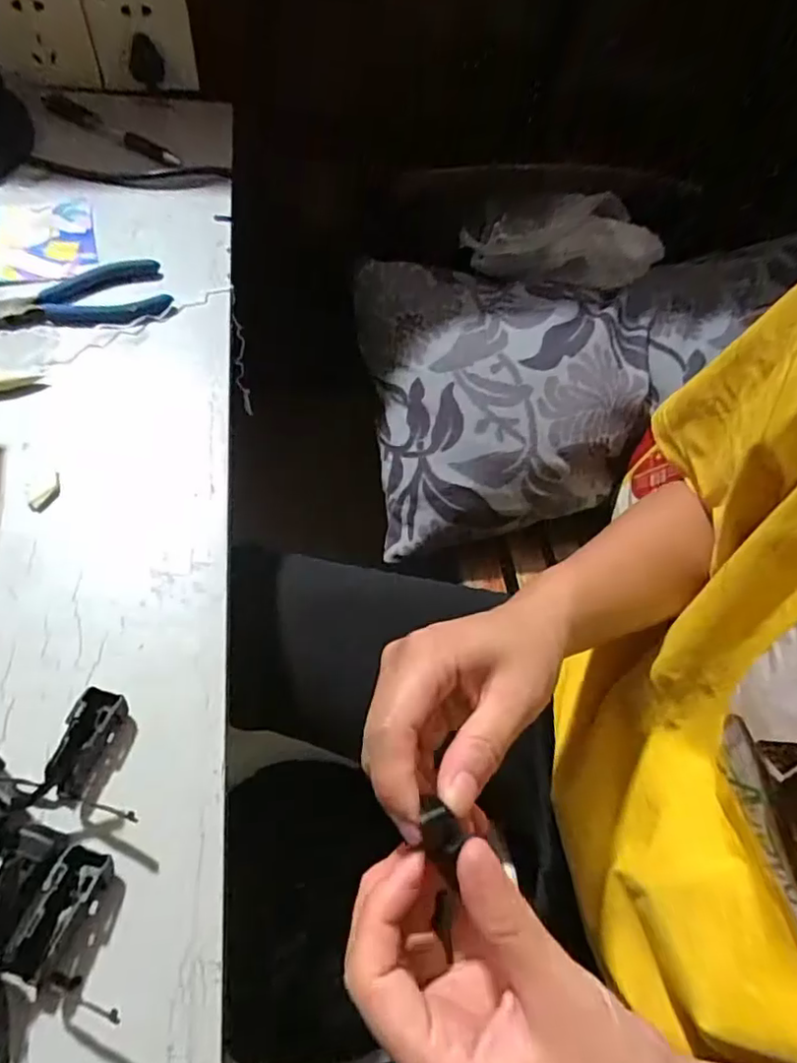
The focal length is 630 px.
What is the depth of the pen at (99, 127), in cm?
52.9
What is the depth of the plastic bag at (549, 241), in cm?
66.8
